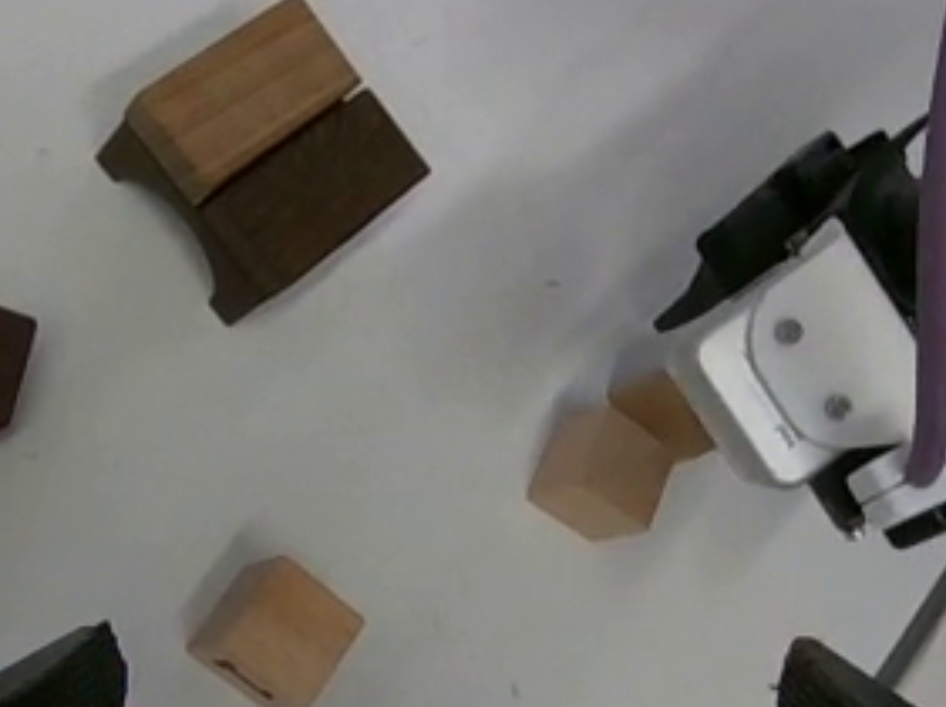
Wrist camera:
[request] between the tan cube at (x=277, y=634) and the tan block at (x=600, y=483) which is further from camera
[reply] tan block
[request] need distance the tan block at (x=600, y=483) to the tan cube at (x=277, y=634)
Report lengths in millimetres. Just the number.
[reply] 116
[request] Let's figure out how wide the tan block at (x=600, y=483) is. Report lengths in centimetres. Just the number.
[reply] 4.2
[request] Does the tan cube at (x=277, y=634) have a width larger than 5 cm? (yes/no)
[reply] no
